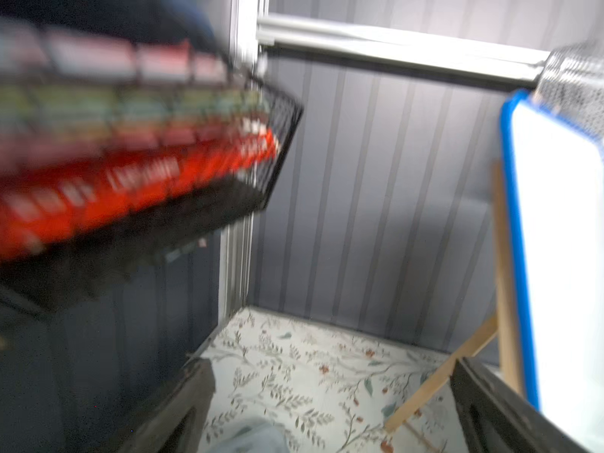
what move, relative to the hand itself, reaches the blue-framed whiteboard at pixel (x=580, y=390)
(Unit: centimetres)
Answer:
right by 16.4 cm, then down by 7.6 cm, then forward by 4.0 cm
